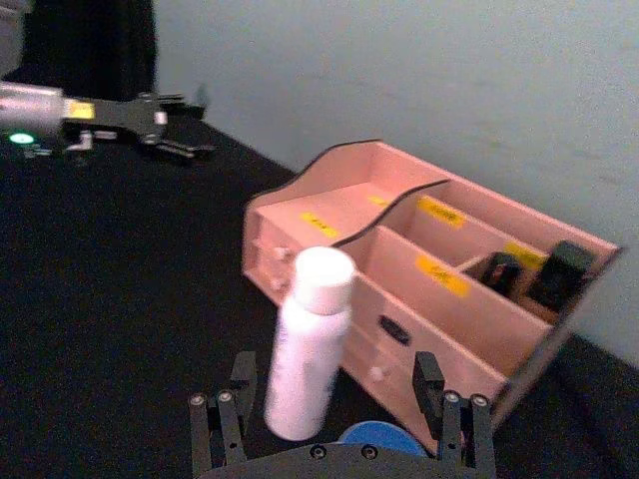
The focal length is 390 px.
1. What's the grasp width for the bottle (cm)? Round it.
4 cm.
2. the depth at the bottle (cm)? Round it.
23 cm.
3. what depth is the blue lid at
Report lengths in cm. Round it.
24 cm.
